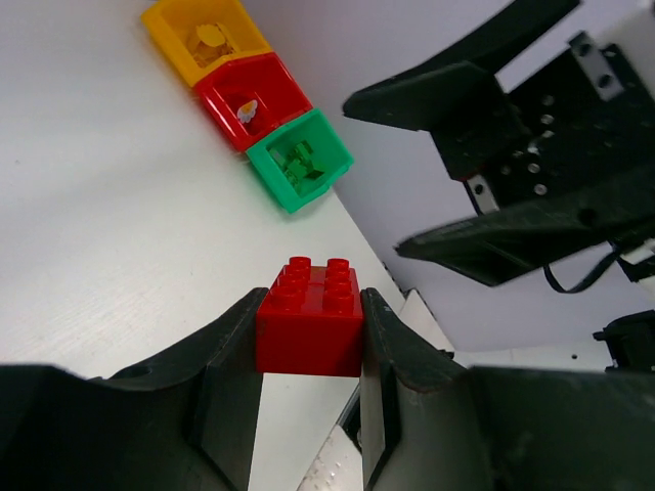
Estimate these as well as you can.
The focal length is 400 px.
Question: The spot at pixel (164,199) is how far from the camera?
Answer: Depth: 51.0 centimeters.

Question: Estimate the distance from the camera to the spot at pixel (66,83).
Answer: Its depth is about 47.6 centimeters.

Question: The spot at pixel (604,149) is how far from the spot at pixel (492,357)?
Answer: Roughly 76.2 centimeters.

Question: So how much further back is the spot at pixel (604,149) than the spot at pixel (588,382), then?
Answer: 15.3 centimeters farther.

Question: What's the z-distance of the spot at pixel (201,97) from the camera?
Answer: The camera is 59.9 centimeters from the spot at pixel (201,97).

